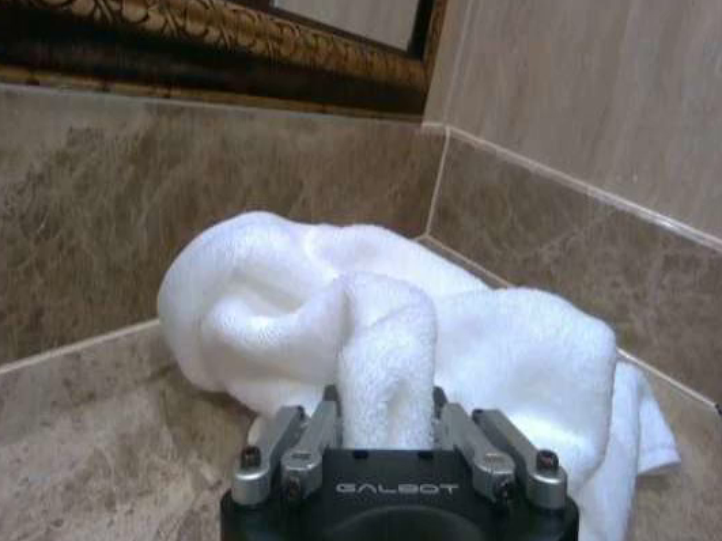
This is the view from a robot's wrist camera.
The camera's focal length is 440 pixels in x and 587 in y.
**Tell me which of the point at (x=645, y=299) and the point at (x=157, y=6) is more distant from the lens.
[A] the point at (x=157, y=6)
[B] the point at (x=645, y=299)**
[B]

**the depth at the point at (x=434, y=148)?
[A] 0.26 metres
[B] 0.55 metres**
[B]

**nearer the camera? the point at (x=309, y=458) or the point at (x=95, y=360)
[A] the point at (x=95, y=360)
[B] the point at (x=309, y=458)**
[B]

**The point at (x=214, y=461) vs the point at (x=133, y=496): is the first one nearer the camera?
[A] No
[B] Yes**
[A]

**How much distance lies between the point at (x=95, y=360) and the point at (x=157, y=6), point to point?
[A] 0.15 metres
[B] 0.08 metres**
[A]

